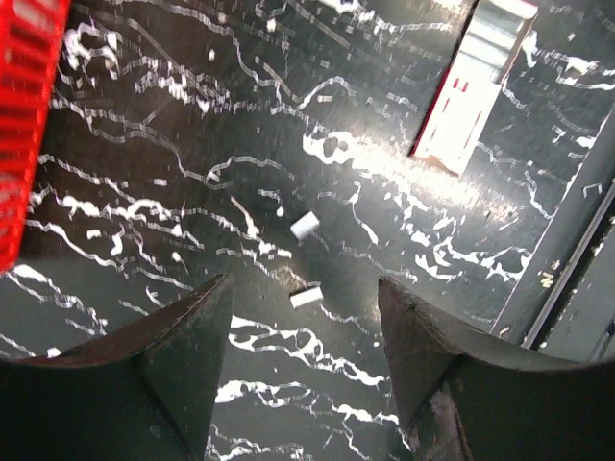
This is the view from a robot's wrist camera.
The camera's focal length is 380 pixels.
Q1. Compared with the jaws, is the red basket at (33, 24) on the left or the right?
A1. Left

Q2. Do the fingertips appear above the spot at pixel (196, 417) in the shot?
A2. Yes

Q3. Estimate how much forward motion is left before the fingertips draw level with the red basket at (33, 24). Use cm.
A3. 16.9 cm

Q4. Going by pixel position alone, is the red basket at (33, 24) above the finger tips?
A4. Yes

